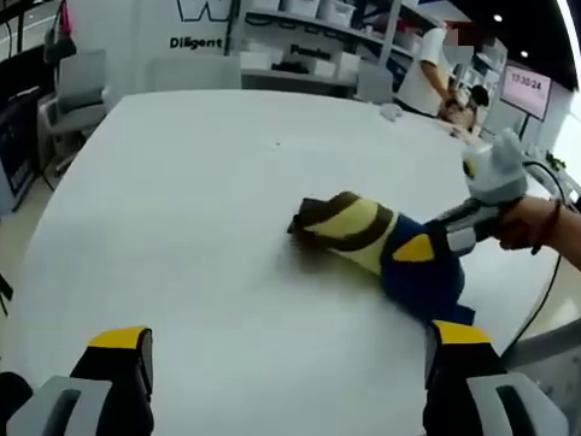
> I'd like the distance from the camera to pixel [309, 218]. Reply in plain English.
The camera is 28.7 centimeters from pixel [309, 218].
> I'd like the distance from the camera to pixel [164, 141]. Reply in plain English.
The camera is 50.8 centimeters from pixel [164, 141].
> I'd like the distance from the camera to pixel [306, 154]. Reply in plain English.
The camera is 56.1 centimeters from pixel [306, 154].
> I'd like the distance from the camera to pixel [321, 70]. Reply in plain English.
The camera is 222.5 centimeters from pixel [321, 70].
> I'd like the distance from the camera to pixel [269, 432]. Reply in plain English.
The camera is 15.8 centimeters from pixel [269, 432].
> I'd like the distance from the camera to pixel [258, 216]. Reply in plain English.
The camera is 37.1 centimeters from pixel [258, 216].
